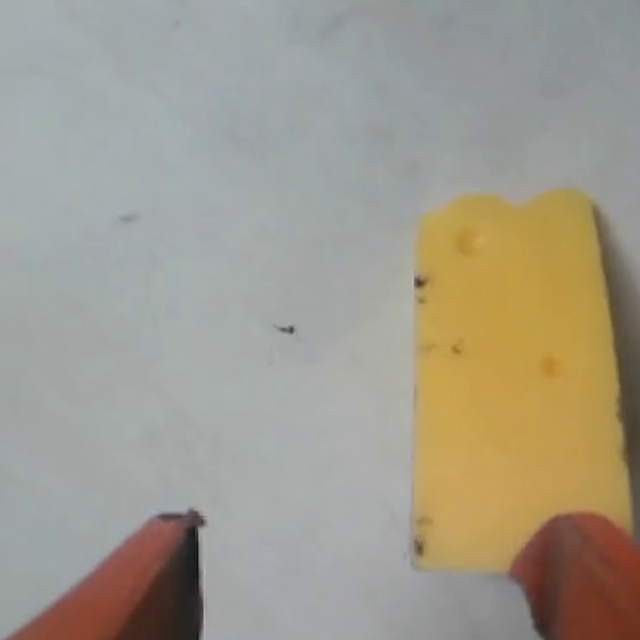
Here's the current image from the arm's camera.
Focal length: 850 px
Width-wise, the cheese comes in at 32mm.
